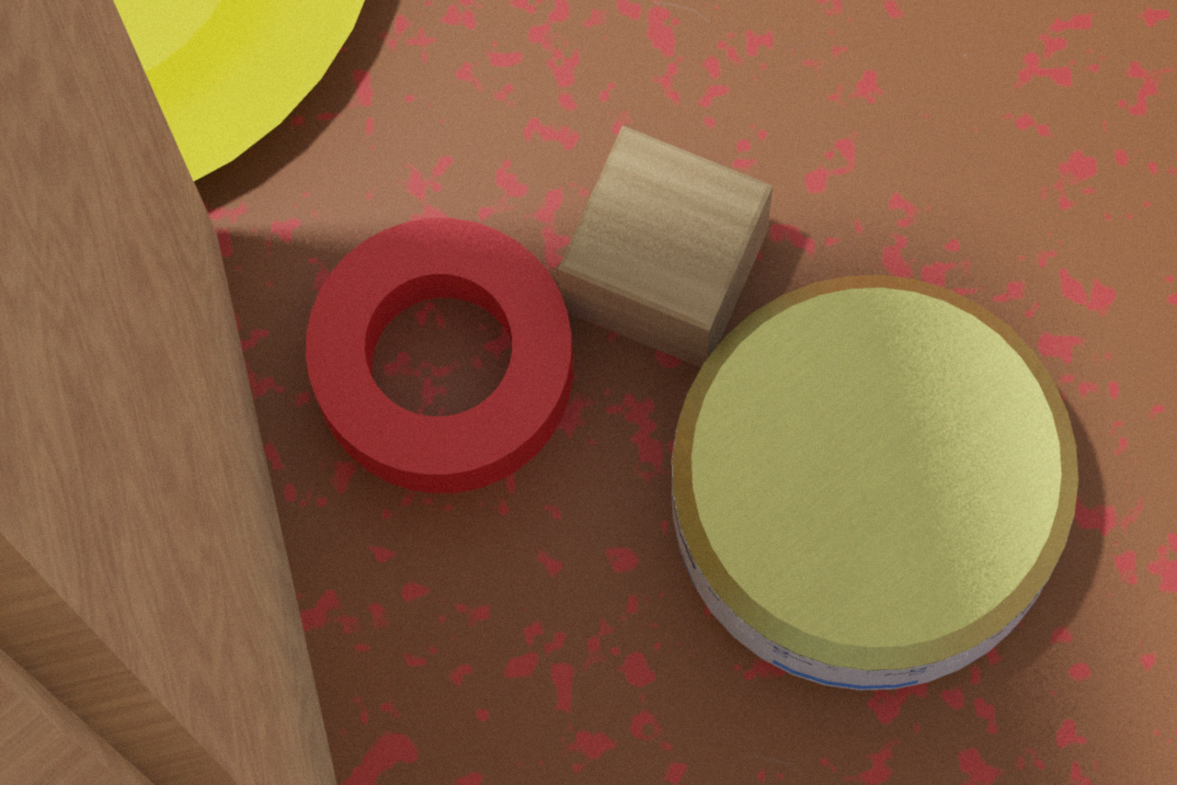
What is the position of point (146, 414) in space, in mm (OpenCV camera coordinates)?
(-64, 3, 480)

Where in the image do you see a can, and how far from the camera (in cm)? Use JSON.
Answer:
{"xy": [872, 482], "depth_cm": 68.7}

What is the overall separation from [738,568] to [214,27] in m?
0.18

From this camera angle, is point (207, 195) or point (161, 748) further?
point (207, 195)

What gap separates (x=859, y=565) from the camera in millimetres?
683

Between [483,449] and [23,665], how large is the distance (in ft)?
1.11

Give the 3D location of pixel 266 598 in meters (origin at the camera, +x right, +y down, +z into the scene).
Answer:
(-0.061, 0.039, 0.630)

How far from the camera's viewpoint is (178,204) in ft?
2.11

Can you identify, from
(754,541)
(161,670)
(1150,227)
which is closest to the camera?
(161,670)

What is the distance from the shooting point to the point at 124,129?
558mm

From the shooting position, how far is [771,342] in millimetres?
695

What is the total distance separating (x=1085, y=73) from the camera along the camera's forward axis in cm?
74.5

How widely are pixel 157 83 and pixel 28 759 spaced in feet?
1.37

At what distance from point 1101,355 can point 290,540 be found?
0.18 metres

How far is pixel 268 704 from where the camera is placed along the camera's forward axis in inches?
22.65

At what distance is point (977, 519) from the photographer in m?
0.69

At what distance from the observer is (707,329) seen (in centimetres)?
69.7
